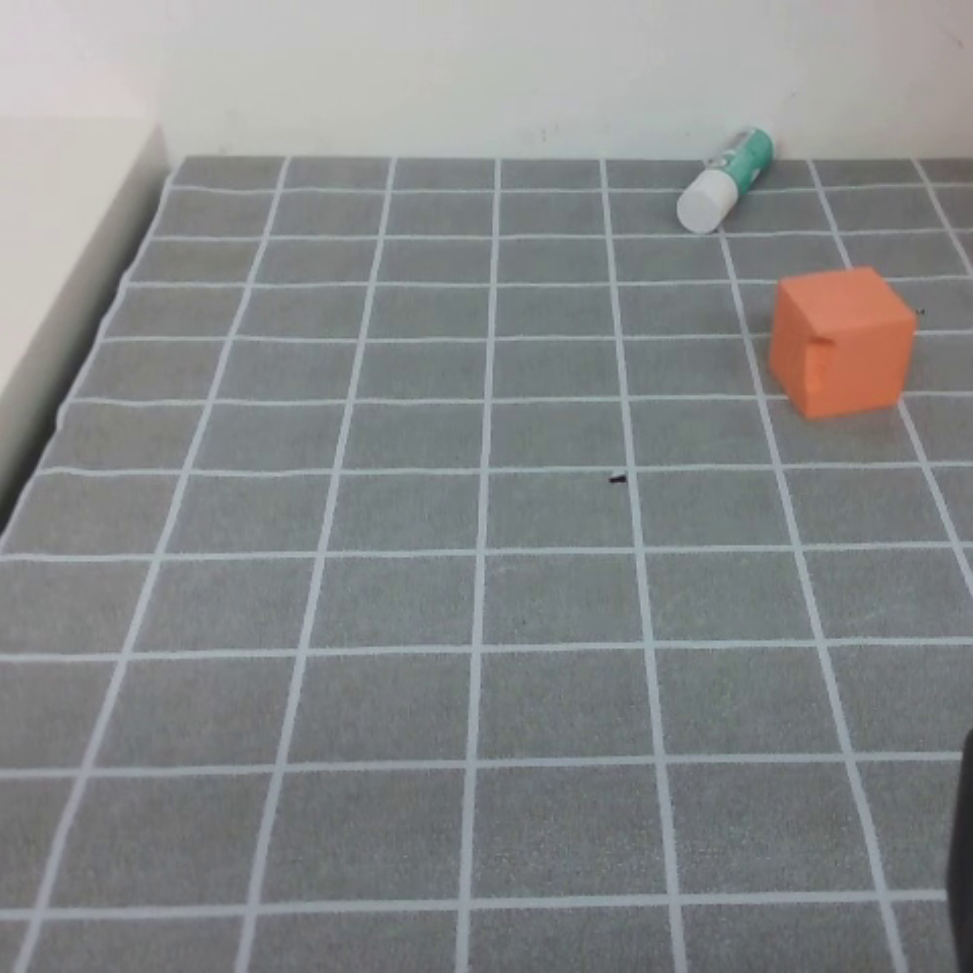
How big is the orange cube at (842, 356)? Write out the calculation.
Actual span: about 5.0 cm
Edge pixels: (842, 270), (842, 414)
Span in pixels = 414 - 270 = 144 px
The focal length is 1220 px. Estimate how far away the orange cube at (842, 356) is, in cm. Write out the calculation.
Depth = focal length * actual span / span in pixels = 1220 * 5.0 / 144 = 42.4 cm
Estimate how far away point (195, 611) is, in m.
0.36
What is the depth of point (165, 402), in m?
0.43
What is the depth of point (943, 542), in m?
0.38
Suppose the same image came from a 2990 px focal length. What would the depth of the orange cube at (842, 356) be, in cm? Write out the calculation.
Depth = focal length * actual span / span in pixels = 2990 * 5.0 / 144 = 103.8 cm
